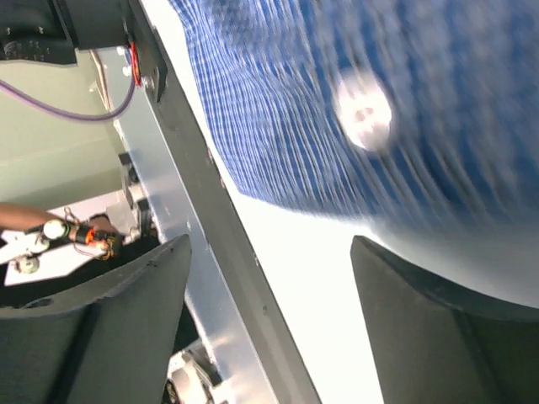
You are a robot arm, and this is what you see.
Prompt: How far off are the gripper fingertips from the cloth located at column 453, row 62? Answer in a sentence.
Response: I estimate 3.7 inches.

